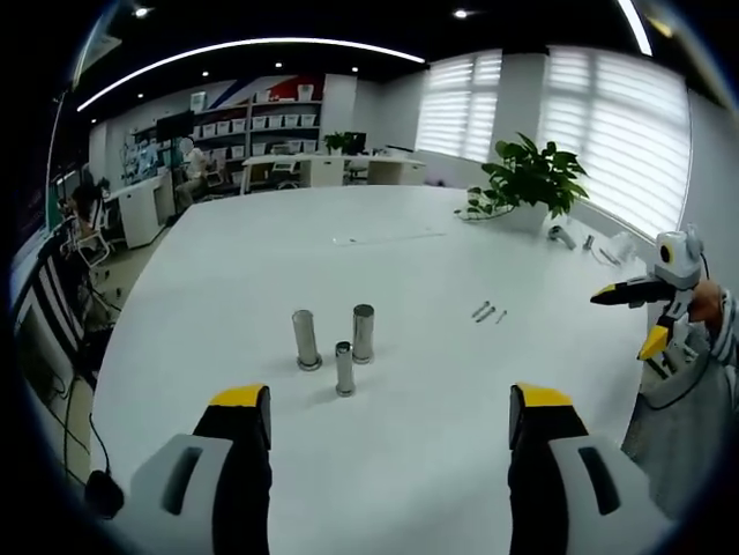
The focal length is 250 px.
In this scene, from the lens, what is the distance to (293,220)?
0.595 metres

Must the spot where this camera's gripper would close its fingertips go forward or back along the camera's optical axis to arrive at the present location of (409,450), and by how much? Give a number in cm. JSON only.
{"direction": "forward", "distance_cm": 5.6}

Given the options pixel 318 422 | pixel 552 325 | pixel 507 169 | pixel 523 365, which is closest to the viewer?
pixel 318 422

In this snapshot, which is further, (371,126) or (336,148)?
(371,126)

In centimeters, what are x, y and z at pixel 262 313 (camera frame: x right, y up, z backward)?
(-16.2, -4.1, -29.3)

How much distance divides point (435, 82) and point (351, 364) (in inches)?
178.93

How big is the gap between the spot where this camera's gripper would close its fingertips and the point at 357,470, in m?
0.101

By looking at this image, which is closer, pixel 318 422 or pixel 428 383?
pixel 318 422

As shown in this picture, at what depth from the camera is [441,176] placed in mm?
3482

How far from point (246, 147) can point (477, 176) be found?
430.1 centimetres

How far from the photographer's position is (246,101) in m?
3.299

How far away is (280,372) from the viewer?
0.730 feet

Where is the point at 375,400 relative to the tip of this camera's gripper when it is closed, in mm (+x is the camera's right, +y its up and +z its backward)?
(-13, -53, -97)

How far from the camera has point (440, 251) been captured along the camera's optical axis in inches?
20.36

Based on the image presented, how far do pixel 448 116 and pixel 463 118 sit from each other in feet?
1.139

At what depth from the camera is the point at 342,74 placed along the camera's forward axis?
3.836 m

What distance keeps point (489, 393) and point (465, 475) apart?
0.097 meters

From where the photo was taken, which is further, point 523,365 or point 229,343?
point 523,365

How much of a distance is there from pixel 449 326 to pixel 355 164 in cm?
473.3

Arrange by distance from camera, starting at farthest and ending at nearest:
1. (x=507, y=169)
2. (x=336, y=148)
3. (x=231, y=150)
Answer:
(x=231, y=150), (x=336, y=148), (x=507, y=169)

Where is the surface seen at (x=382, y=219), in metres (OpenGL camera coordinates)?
(-0.008, 0.176, -0.662)

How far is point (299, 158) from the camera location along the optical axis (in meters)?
2.616

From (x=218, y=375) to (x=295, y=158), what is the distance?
3.124 metres

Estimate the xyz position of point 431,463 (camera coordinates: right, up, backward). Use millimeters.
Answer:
(38, -150, -161)

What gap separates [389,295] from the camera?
36.0cm

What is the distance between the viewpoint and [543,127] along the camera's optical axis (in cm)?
182.2

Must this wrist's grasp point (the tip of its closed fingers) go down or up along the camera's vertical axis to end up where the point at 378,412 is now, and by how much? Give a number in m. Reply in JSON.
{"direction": "down", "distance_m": 0.060}
